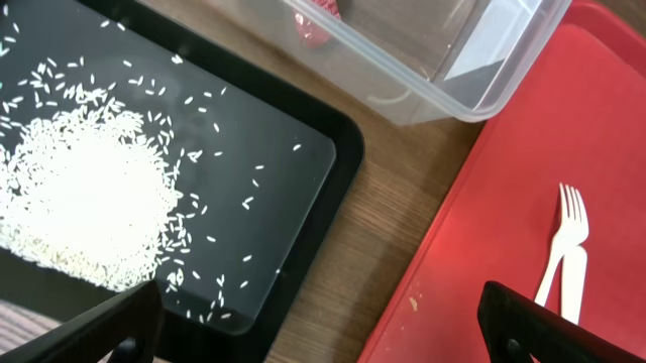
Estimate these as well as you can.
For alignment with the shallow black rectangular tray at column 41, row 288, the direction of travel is left.
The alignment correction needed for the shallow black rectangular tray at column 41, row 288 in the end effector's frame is 175 millimetres to the left and 77 millimetres down.
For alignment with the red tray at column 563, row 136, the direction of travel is right.
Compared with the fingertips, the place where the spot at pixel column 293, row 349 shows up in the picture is lower.
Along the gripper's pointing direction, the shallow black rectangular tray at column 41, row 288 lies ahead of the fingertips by 81 millimetres.
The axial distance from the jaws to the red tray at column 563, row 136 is 208 millimetres.
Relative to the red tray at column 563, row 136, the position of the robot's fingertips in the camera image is lower.
